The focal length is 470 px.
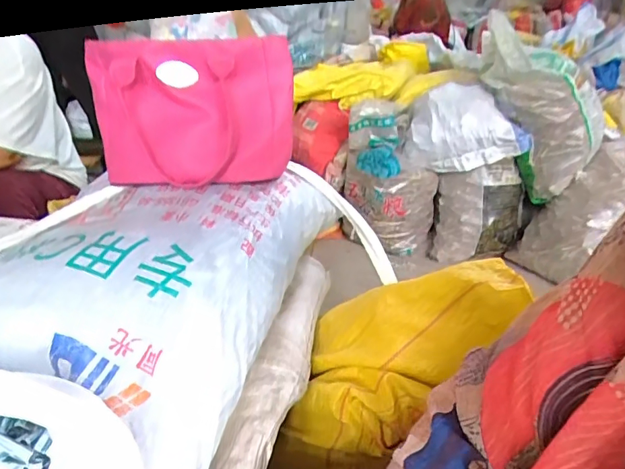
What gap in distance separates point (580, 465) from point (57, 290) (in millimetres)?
459

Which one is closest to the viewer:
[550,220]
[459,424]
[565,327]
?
[565,327]

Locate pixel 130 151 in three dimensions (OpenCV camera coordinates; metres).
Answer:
(-0.233, -0.106, 0.605)

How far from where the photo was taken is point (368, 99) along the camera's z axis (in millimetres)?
1656

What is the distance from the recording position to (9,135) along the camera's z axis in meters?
1.017

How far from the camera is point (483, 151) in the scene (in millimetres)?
1689

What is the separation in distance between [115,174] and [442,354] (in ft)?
1.551

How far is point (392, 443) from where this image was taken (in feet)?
1.845

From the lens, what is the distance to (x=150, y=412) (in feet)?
1.323

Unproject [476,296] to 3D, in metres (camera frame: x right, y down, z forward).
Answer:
(0.178, 0.068, 0.514)

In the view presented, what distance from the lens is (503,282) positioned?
51.2 centimetres

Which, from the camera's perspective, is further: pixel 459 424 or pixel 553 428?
pixel 459 424

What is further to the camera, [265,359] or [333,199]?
[333,199]

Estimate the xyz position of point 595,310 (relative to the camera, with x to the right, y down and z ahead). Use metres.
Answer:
(0.137, 0.037, 0.230)

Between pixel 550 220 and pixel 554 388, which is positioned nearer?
pixel 554 388

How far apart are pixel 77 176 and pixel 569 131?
64.58 inches

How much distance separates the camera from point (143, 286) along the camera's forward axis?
476 mm

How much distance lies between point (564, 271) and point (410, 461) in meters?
1.519

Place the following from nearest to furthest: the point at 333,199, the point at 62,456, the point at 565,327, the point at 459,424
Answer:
the point at 565,327 → the point at 459,424 → the point at 62,456 → the point at 333,199

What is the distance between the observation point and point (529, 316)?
0.308 m

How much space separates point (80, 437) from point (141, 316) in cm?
11.8

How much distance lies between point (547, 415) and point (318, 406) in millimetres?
357

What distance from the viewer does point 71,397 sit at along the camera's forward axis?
0.384 metres
